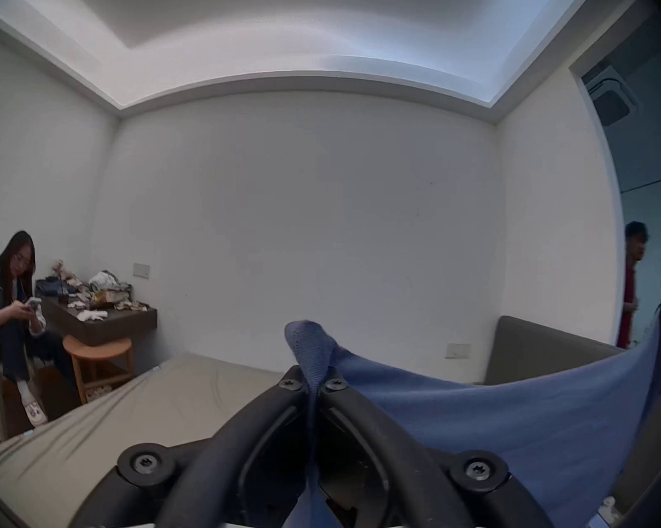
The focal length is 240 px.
**Question:** Give a pixel on the tan sheet, and its distance along the optical axis in feet.
**Answer:** (141, 422), 1.9 feet

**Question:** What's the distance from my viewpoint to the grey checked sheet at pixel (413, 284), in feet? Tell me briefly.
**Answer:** This photo doesn't show any grey checked sheet.

